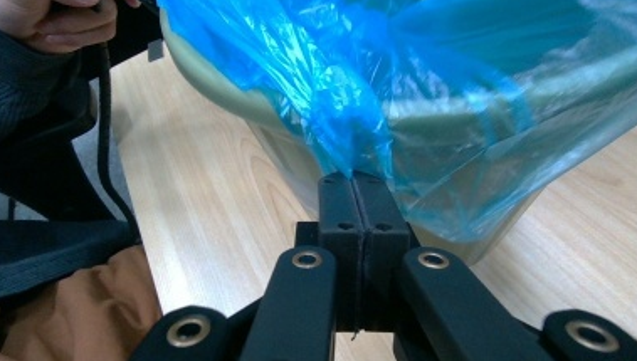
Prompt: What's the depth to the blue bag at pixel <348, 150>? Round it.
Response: approximately 10cm

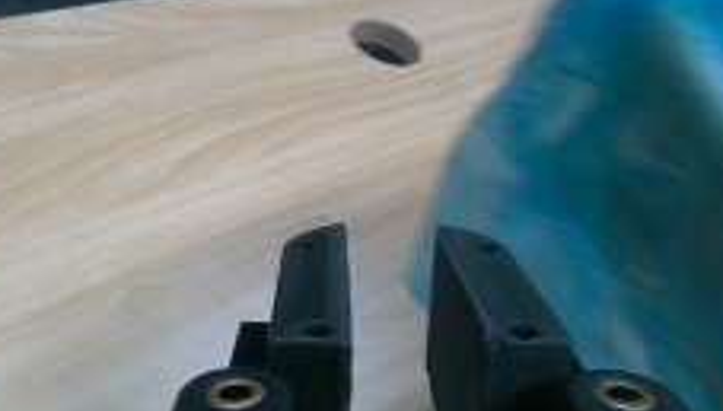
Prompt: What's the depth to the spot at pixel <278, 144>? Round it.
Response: approximately 37cm

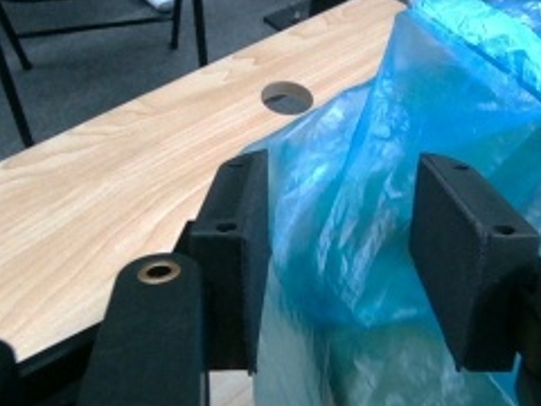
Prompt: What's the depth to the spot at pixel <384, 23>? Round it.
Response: approximately 56cm

